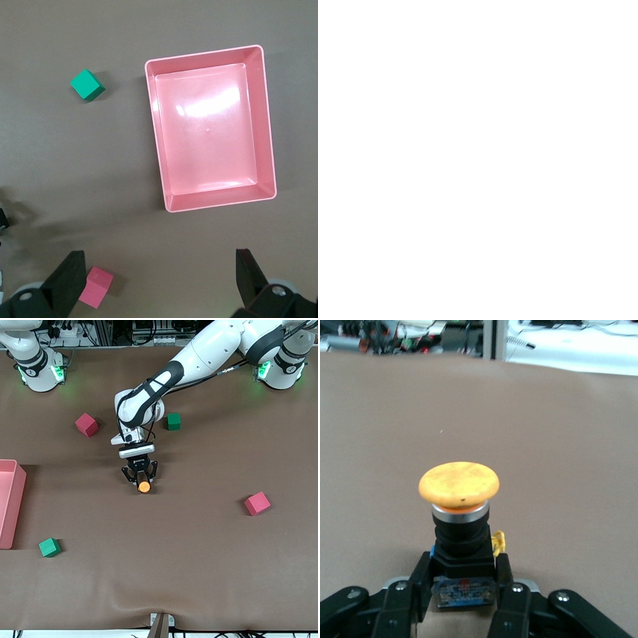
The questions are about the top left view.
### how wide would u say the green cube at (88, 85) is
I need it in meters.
0.055 meters

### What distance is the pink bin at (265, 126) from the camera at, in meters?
0.548 meters

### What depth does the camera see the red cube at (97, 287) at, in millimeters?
630 millimeters

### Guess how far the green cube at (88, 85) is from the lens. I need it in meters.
0.570 meters

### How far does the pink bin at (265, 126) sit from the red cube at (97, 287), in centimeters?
55.3 centimeters

